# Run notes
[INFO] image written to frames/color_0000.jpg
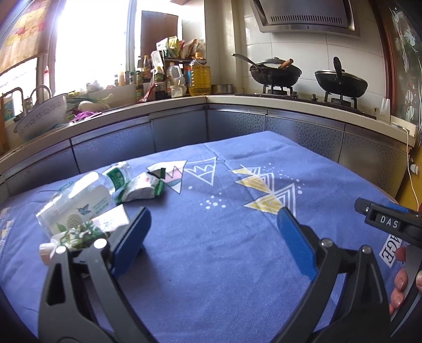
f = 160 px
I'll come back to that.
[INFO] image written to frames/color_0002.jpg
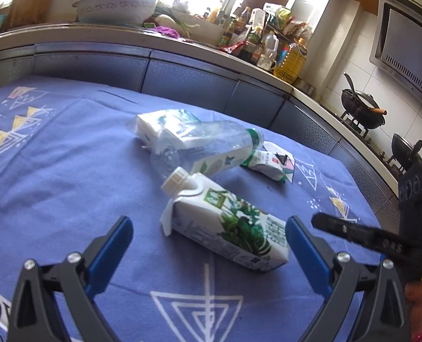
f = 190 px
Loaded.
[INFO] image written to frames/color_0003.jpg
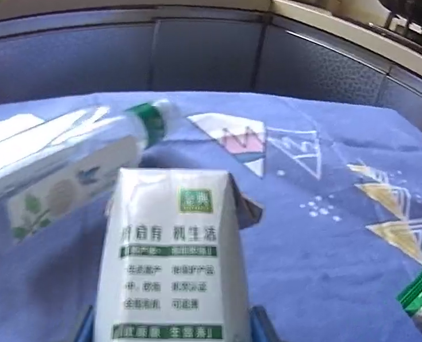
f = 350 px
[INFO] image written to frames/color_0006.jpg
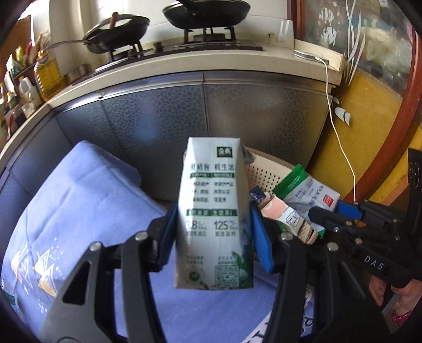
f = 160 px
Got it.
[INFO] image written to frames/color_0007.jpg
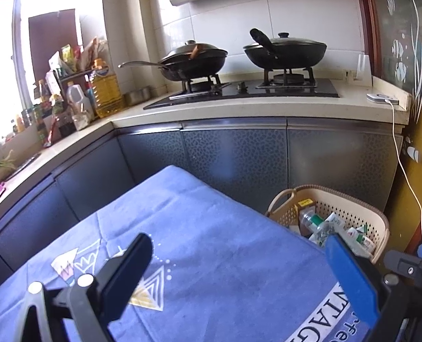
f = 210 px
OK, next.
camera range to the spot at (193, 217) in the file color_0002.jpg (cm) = 14.7
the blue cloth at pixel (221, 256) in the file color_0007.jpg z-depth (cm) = 28.6
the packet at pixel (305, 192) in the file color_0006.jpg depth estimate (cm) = 15.5
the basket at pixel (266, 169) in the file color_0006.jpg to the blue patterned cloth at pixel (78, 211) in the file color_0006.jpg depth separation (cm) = 22.2
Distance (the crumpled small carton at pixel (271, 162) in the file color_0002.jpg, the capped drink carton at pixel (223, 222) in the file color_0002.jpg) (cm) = 18.7
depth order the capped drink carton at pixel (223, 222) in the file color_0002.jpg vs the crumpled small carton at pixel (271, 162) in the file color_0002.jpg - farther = crumpled small carton
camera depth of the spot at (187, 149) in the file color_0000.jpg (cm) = 40.9
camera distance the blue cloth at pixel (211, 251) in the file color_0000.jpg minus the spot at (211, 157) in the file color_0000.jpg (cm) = -18.5
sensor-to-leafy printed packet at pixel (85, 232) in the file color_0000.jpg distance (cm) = 12.1
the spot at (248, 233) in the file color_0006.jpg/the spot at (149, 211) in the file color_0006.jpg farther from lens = spot at (149, 211) in the file color_0006.jpg
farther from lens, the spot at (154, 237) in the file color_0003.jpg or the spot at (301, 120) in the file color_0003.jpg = spot at (301, 120) in the file color_0003.jpg
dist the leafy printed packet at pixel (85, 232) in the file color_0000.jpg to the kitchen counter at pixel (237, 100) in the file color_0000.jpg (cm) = 81.3
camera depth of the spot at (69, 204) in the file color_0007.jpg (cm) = 71.7
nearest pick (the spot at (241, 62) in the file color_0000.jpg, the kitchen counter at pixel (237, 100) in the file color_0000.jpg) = kitchen counter at pixel (237, 100) in the file color_0000.jpg
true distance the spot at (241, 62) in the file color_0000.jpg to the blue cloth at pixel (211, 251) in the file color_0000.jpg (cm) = 142.0
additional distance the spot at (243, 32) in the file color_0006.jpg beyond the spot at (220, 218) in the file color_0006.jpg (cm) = 51.5
